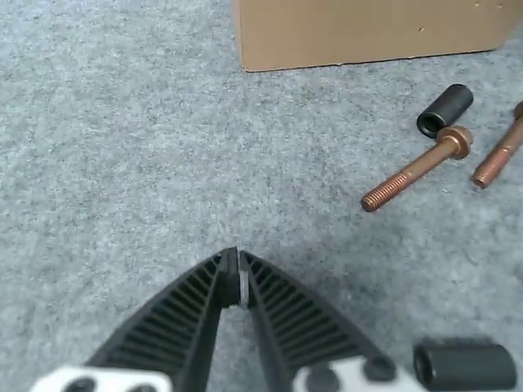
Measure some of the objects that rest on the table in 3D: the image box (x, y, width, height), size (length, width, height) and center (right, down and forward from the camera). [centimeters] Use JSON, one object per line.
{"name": "copper bolt", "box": [361, 126, 112, 86], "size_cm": [7.3, 1.8, 1.7], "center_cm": [8.3, -1.5, 20.4]}
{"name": "black cylindrical sleeve", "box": [417, 84, 56, 54], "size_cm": [3.4, 1.7, 1.7], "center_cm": [11.1, -5.0, 22.5]}

